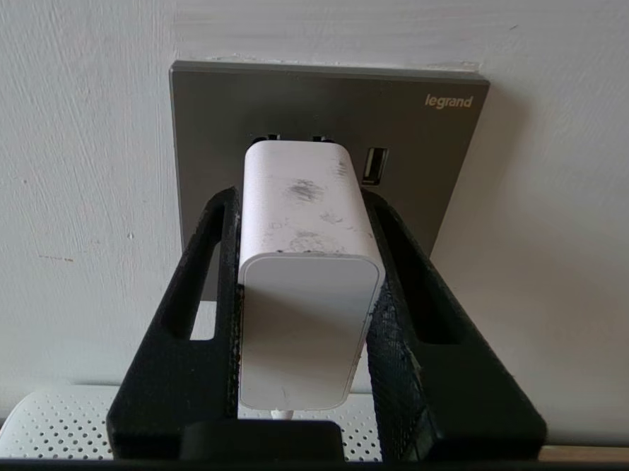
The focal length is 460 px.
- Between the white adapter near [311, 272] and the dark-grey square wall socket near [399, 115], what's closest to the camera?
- The white adapter
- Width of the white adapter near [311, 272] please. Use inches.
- 1.1 in
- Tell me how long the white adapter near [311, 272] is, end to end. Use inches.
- 2.7 in
